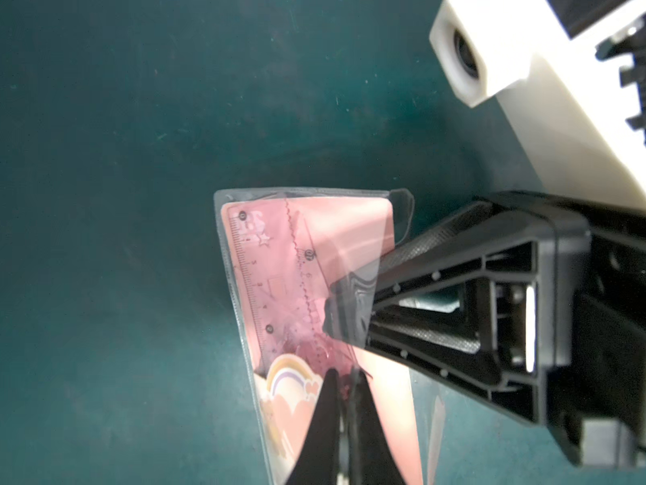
Q: Need the farther of the spot at pixel (593, 243) and the spot at pixel (185, 159) from the camera.
A: the spot at pixel (185, 159)
Q: Need the farther of the spot at pixel (283, 124) and the spot at pixel (292, 222) from the camera.
A: the spot at pixel (283, 124)
Q: Need the farther of the spot at pixel (191, 310) and the spot at pixel (592, 422) from the camera.
A: the spot at pixel (191, 310)
Q: Does the gap between the lens and the spot at pixel (194, 22) exceed 300 millimeters?
A: no
Q: The spot at pixel (283, 124) from the spot at pixel (191, 310), distance?
A: 97 millimeters
